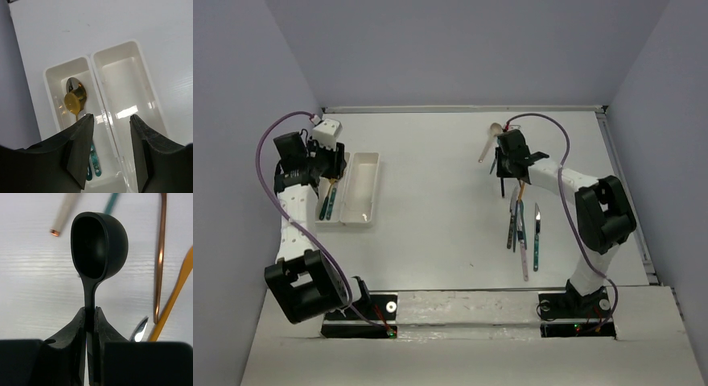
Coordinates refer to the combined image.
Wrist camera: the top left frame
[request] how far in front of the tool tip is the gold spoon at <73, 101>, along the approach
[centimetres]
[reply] 12.2
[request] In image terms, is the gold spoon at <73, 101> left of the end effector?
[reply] yes
